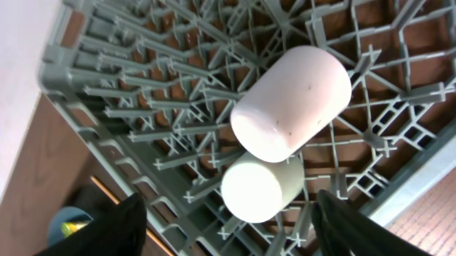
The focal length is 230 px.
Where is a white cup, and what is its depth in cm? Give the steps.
Location: (298, 97)
Endpoints: (244, 147), (337, 59)
Size in the image = √((337 − 244)² + (147 − 59)²) = 128 px
True size ≈ 10.1 cm
Distance from the camera = focal length × true size ÷ size in the image = 230 × 10.1 ÷ 128 = 18.1 cm
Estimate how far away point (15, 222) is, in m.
0.612
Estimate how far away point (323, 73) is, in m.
0.177
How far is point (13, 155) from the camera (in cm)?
58.3
